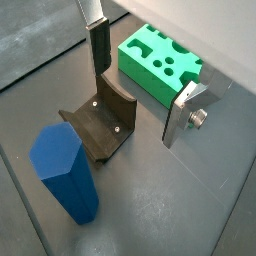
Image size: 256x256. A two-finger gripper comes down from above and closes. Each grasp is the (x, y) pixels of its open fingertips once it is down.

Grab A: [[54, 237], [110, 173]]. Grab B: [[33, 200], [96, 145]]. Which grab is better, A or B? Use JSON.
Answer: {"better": "B", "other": "slips"}

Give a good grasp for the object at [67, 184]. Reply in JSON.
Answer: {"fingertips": [[36, 192], [90, 144]]}

